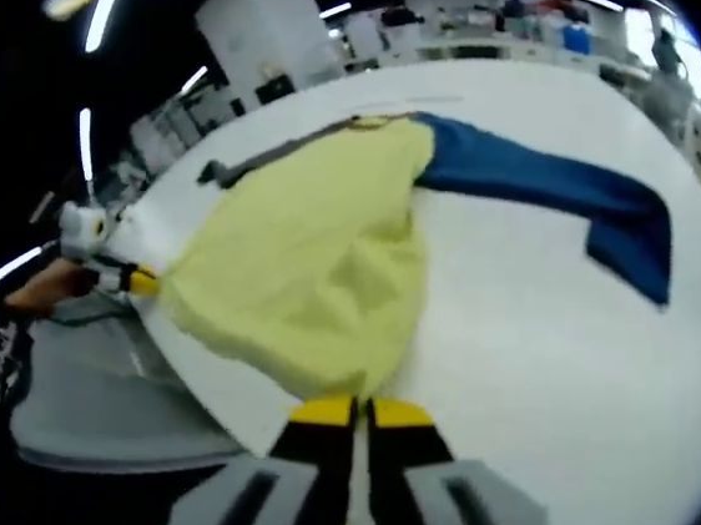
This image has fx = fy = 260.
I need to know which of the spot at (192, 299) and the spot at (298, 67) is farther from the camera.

The spot at (298, 67).

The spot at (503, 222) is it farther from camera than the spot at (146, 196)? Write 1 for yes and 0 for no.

0

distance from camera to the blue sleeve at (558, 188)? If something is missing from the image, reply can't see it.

16.5 centimeters.

